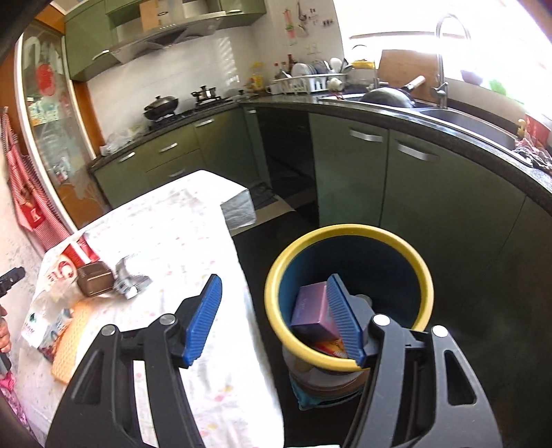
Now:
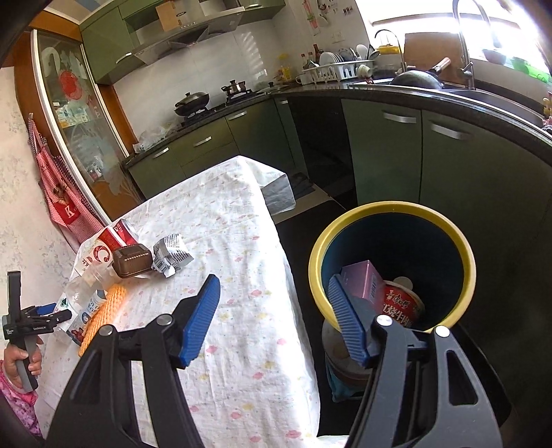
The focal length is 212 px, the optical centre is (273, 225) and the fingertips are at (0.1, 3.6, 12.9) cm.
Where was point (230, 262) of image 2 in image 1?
[188, 286]
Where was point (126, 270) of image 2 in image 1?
[90, 289]
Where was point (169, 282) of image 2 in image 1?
[131, 303]
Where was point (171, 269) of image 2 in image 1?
[132, 290]
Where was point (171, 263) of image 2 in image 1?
[132, 284]
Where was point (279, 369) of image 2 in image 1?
[238, 392]
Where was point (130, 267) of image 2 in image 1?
[93, 286]
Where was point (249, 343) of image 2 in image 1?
[209, 368]
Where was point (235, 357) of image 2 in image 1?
[197, 381]
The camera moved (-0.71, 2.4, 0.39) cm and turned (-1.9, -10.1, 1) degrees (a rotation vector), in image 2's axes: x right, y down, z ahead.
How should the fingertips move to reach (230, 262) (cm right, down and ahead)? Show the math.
Same point in image 1: (188, 286)
Lens distortion: too large to triangulate
Depth by eye ≈ 25.7 cm
Right of the camera = (x - centre x) * depth / focal length = (230 - 273) * 25.7 / 212 = -5.2 cm
Down from the camera = (y - centre y) * depth / focal length = (262 - 225) * 25.7 / 212 = 4.5 cm
From the fingertips = (right, down, depth) - fingertips = (-5.2, 4.5, 25.7) - (0.1, 3.6, 12.9) = (-5.3, 0.9, 12.8) cm
Between the fingers? no
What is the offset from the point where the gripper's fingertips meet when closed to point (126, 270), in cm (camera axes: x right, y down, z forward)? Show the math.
Same point in image 1: (90, 289)
Lens distortion: too large to triangulate
Depth by eye ≈ 25.0 cm
Right of the camera ≈ -21.4 cm
Down from the camera ≈ 6.5 cm
From the fingertips = (right, down, depth) - fingertips = (-21.4, 6.5, 25.0) - (0.1, 3.6, 12.9) = (-21.5, 2.9, 12.1) cm
Between the fingers? no
